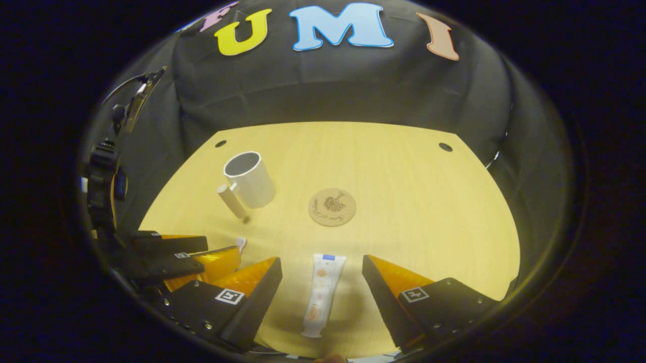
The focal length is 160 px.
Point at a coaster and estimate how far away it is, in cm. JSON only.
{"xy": [333, 204], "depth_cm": 30.4}
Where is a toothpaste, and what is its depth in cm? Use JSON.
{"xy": [328, 263], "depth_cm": 19.7}
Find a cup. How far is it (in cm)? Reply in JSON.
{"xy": [254, 188], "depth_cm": 26.8}
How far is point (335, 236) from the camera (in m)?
0.259
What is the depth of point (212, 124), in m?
0.705
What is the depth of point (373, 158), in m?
0.418
